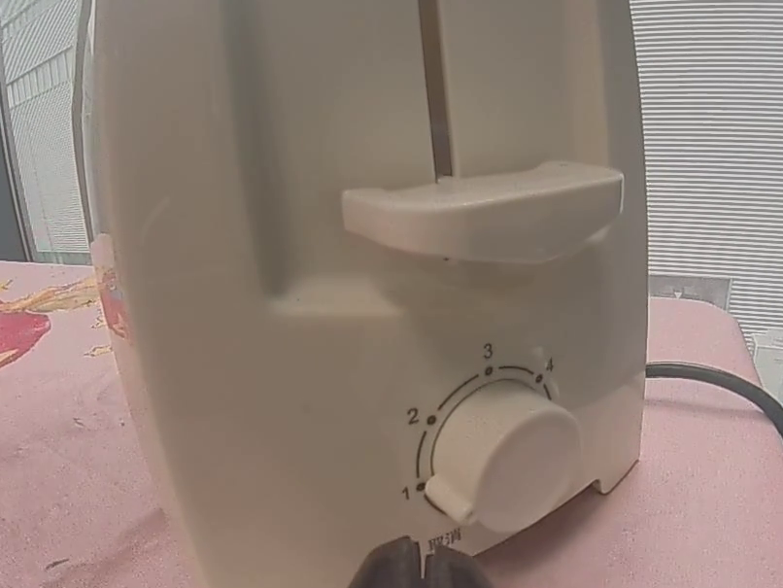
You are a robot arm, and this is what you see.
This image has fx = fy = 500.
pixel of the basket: Basket not visible.
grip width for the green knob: Not visible.
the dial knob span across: 3.3 centimeters.
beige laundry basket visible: False.
